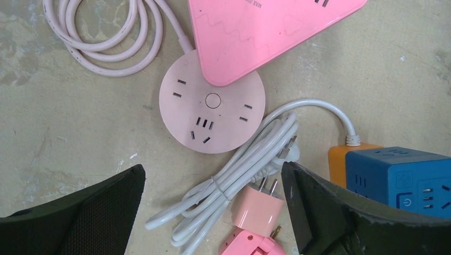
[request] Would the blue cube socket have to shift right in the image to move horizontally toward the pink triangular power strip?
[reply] No.
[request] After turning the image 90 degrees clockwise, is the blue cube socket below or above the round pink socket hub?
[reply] Below.
